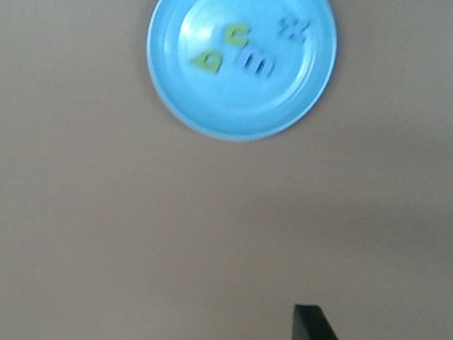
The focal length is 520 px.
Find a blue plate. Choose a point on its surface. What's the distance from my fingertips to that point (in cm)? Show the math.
Where the fingertips would meet: pixel (138, 334), depth ≈ 16.4 cm
Blue plate: pixel (240, 43), depth ≈ 57.2 cm
Ahead = object depth - fingertip depth = 57.2 - 16.4 = 40.8 cm
Right of the fingertips ≈ 8.6 cm
Down from the fingertips ≈ -16.4 cm
Straight-line distance = √(ahead² + right² + down²) = √(40.8² + 8.6² + (-16.4)²) = 44.8 cm
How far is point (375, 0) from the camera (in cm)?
55.6
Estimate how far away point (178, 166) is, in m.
0.61
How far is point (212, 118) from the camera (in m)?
0.58
